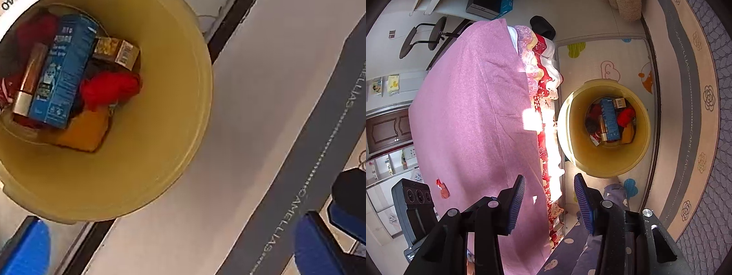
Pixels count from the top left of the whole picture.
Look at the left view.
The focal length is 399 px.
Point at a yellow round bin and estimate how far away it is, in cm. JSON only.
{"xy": [170, 139], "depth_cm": 51.8}
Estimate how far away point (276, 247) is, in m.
0.412
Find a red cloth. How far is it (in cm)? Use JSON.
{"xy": [109, 87], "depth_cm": 58.9}
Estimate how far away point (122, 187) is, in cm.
48.9
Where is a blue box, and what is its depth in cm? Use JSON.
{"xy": [64, 68], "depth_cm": 57.6}
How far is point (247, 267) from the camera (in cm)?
42.4
